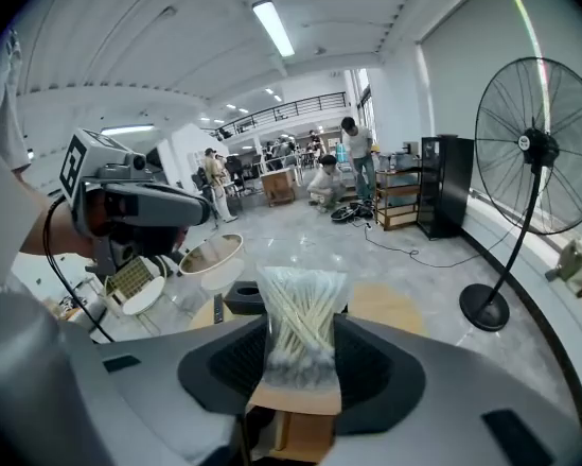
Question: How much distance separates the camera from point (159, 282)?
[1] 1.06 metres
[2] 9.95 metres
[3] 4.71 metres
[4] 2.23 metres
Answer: [1] 1.06 metres

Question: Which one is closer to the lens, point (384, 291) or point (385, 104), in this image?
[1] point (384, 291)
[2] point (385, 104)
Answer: [1] point (384, 291)

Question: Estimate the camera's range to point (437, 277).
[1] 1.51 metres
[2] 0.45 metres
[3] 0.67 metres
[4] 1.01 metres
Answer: [4] 1.01 metres

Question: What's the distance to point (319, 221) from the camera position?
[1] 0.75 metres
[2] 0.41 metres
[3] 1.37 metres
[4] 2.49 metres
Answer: [4] 2.49 metres

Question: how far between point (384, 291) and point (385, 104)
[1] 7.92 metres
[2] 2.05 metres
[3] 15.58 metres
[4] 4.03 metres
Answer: [4] 4.03 metres

